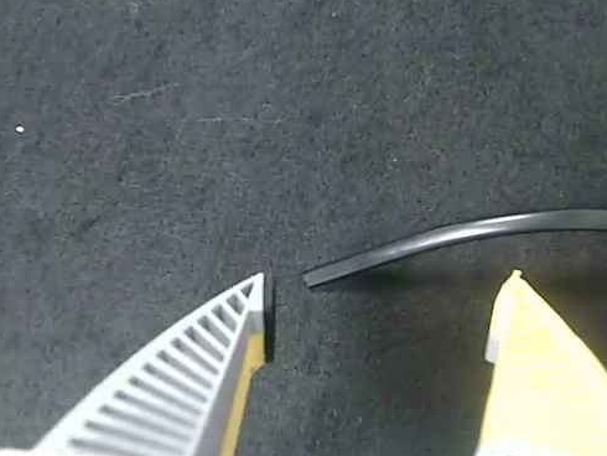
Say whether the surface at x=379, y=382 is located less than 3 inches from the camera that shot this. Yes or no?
No
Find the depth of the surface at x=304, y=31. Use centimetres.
16.9 centimetres
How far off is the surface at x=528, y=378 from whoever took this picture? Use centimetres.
9.7 centimetres
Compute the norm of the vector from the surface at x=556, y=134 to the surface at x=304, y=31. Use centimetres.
7.9 centimetres
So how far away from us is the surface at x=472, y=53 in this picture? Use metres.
0.164 metres
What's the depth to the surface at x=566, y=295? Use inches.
6.2 inches
